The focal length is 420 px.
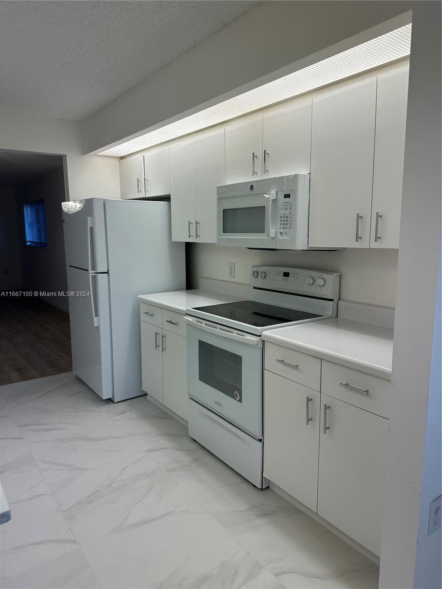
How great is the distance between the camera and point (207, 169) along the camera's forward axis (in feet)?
9.93

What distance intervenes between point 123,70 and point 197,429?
7.91 feet

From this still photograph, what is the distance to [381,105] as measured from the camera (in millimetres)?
1868

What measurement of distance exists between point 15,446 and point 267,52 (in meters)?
2.81

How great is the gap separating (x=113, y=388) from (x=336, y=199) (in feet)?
7.80

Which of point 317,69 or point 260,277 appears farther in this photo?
point 260,277

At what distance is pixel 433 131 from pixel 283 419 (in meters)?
1.45

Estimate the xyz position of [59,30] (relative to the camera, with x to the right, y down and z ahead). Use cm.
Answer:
(-84, -137, 219)

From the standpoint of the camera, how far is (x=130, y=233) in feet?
11.2

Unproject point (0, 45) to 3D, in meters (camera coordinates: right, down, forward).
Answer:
(-1.24, -1.40, 2.38)

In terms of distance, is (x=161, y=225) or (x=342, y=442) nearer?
(x=342, y=442)

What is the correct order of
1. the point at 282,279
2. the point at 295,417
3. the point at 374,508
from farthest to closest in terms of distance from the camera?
the point at 282,279
the point at 295,417
the point at 374,508

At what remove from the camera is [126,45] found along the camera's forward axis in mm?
2379

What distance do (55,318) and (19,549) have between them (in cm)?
521

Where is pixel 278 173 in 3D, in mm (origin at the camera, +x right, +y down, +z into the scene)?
(333, -701, 2430)

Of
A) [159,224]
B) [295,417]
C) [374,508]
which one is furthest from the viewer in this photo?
[159,224]

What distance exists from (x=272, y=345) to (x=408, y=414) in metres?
0.85

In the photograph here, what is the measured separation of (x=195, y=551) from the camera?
6.26ft

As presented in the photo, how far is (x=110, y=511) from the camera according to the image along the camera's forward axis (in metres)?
2.19

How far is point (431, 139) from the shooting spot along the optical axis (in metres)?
1.25

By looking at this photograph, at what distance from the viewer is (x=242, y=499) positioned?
2.26m

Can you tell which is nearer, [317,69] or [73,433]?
[317,69]

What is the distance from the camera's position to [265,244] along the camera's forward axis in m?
2.49
